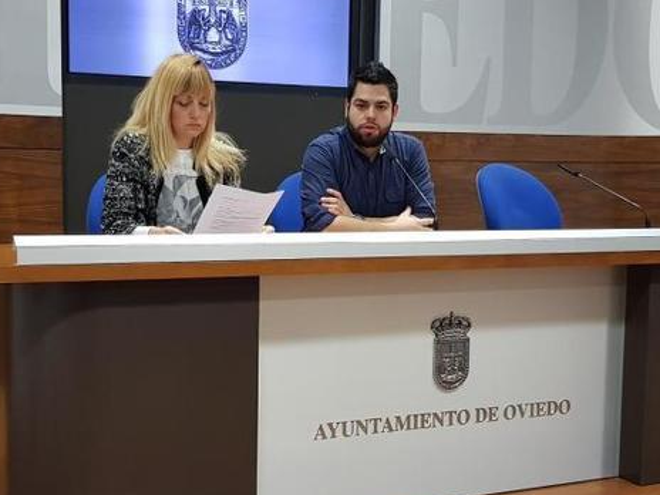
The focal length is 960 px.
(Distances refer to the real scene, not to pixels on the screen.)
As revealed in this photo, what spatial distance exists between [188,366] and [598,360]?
1191mm

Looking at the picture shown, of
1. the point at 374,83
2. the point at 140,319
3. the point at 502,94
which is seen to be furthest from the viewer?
the point at 502,94

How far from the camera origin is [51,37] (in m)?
3.65

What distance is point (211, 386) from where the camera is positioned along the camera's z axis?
2.06m

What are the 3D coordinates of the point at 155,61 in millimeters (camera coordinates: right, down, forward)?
(-715, -761, 3951)

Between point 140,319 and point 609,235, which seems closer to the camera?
point 140,319

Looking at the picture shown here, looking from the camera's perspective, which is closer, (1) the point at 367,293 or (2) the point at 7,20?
(1) the point at 367,293

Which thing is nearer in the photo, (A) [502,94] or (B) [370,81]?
(B) [370,81]

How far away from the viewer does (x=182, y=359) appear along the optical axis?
2027 millimetres

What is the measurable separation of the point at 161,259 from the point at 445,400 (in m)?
0.84

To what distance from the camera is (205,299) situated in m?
2.05

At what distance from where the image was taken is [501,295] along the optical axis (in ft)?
8.07

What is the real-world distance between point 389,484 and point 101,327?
2.74ft

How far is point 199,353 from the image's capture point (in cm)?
205

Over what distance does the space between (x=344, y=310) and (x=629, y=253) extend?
0.79m

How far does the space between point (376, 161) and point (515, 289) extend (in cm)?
88

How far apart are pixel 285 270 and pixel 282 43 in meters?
2.30

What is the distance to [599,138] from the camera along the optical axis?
190 inches

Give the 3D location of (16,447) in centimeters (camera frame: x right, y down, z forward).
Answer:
(-65, 41, 196)

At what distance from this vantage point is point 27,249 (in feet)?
6.05

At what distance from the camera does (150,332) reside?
1.99 m

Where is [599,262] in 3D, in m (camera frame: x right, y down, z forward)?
(0.69, 0.04, 2.47)

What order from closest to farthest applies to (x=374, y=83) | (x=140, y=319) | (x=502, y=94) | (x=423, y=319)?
1. (x=140, y=319)
2. (x=423, y=319)
3. (x=374, y=83)
4. (x=502, y=94)
